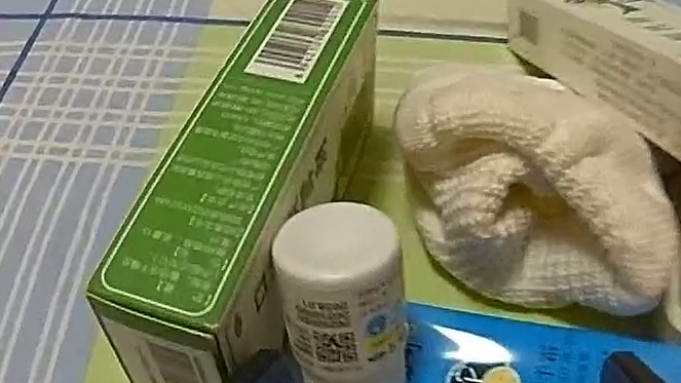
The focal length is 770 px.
Input: Estimate how far from the lens the small white bottle located at (336,255) is.
A. 50.1 inches
B. 24.9 inches
C. 6.1 inches
D. 12.4 inches
Output: C
Input: how wide would u say the white knitted cloth located at (541,204) is
A. 2.7 inches
B. 1.9 inches
Output: A
Input: How far is the white knitted cloth located at (541,204) located from the small white bottle located at (336,255)?
A. 0.6 inches
B. 2.4 inches
C. 1.2 inches
D. 5.0 inches
Output: B
